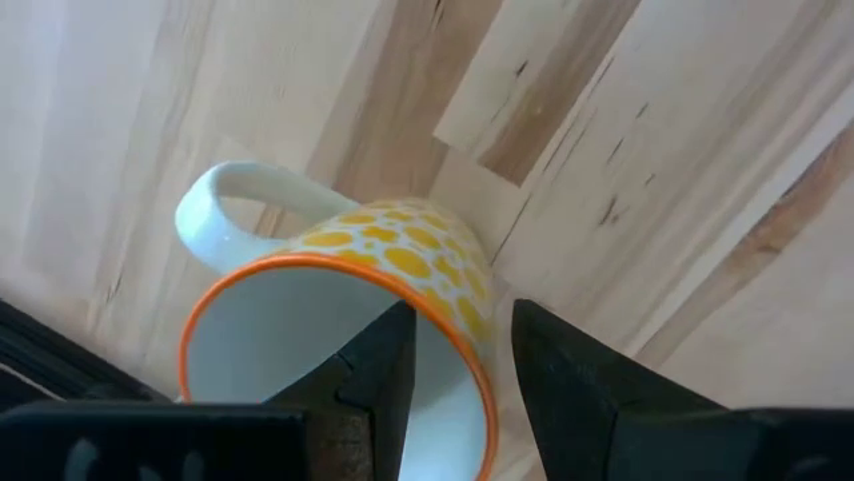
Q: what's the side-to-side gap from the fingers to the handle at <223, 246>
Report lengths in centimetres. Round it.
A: 6 cm left.
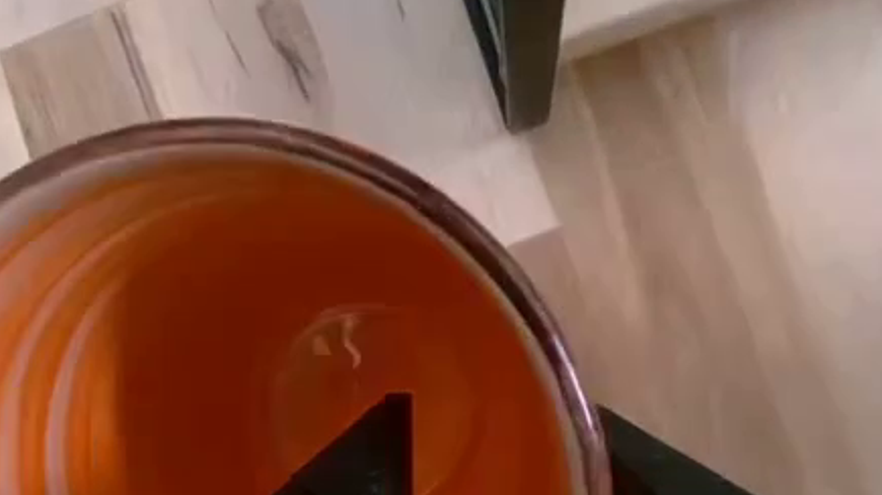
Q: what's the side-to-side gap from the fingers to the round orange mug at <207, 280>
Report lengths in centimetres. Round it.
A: 5 cm left.
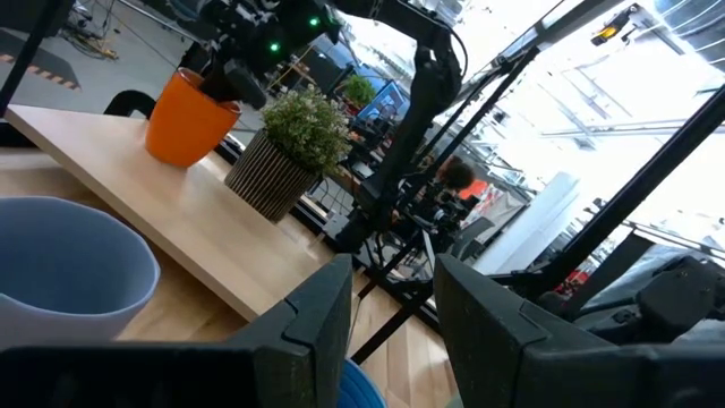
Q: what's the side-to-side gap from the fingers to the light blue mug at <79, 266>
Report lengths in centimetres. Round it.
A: 18 cm left.
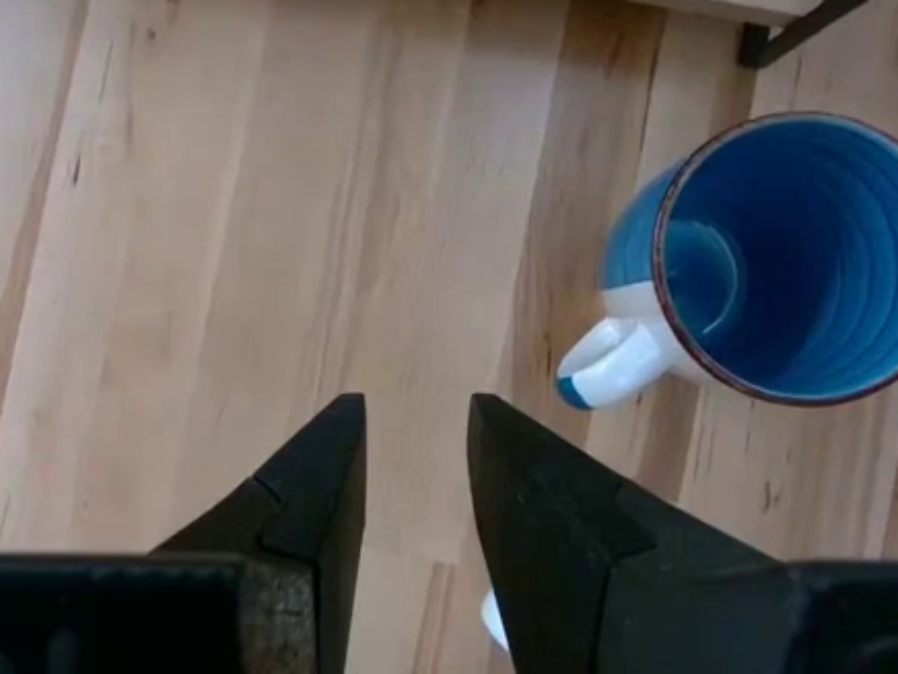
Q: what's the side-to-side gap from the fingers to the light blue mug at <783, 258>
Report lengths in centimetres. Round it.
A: 15 cm right.
